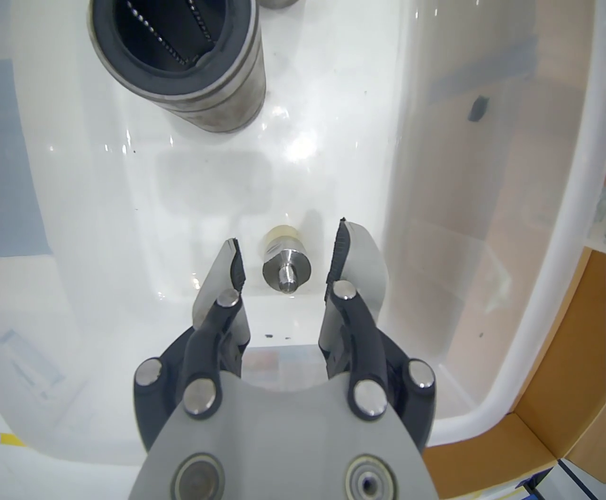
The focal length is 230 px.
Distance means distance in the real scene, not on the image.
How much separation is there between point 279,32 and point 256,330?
7.87 inches

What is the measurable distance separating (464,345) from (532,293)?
0.042m

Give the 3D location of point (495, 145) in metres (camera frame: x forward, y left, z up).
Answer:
(0.082, -0.077, 0.037)

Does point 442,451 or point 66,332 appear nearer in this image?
point 66,332

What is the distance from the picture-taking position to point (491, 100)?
82 mm

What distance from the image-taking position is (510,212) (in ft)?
0.258

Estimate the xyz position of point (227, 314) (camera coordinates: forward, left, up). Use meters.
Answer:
(0.082, 0.026, -0.027)

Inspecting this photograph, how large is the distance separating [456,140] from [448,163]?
0.41 inches

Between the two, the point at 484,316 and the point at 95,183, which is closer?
the point at 484,316

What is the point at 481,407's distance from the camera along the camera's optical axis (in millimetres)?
91

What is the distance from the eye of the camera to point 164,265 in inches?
6.21

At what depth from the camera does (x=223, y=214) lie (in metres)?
0.149

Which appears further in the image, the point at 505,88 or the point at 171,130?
the point at 171,130

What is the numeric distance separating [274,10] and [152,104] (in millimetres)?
85

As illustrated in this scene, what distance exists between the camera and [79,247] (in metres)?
0.147

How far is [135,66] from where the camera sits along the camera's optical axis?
6.4 cm

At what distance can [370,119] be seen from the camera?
138 millimetres

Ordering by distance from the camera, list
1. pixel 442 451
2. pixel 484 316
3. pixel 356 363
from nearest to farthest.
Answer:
pixel 356 363, pixel 484 316, pixel 442 451

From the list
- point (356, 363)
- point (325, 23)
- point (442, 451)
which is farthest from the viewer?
point (442, 451)

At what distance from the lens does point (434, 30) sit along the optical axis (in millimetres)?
107

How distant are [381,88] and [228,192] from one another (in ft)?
0.375

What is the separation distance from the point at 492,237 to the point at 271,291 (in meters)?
0.136

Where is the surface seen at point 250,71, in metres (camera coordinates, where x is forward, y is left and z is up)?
(0.076, 0.017, 0.058)
